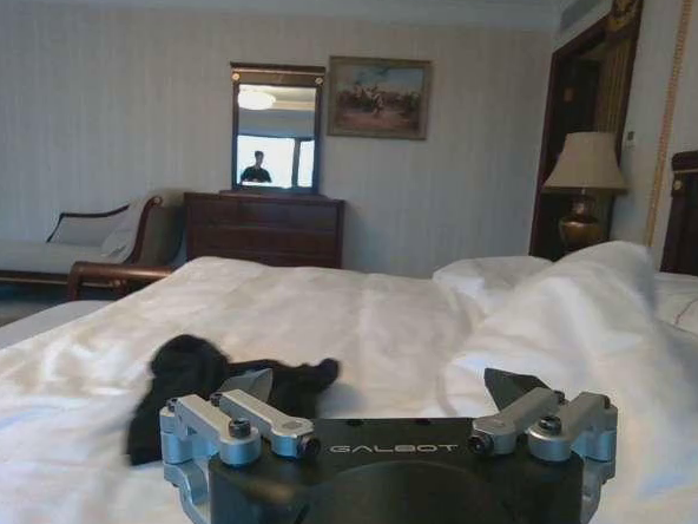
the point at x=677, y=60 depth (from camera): 219 cm
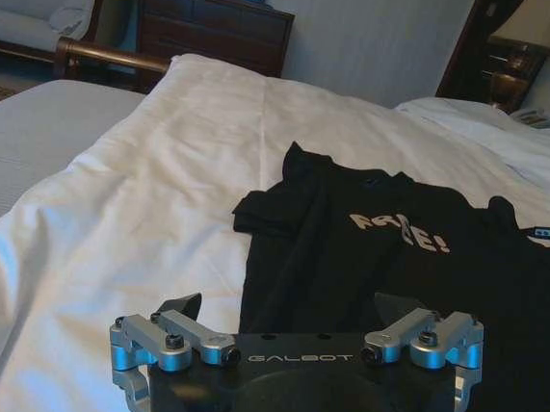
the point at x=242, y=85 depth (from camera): 127 cm
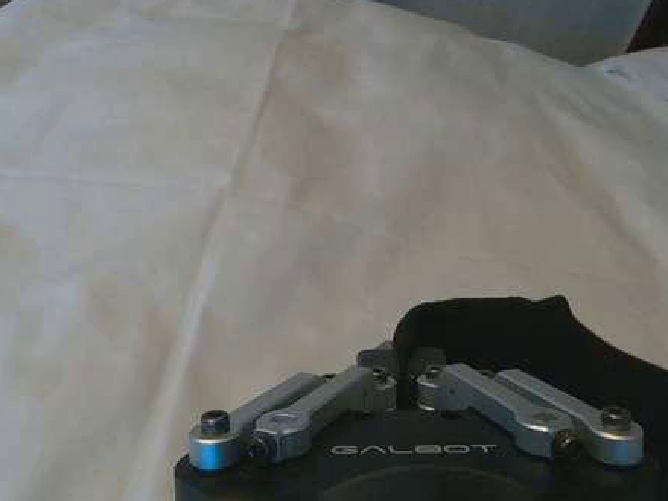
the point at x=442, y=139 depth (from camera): 62 cm
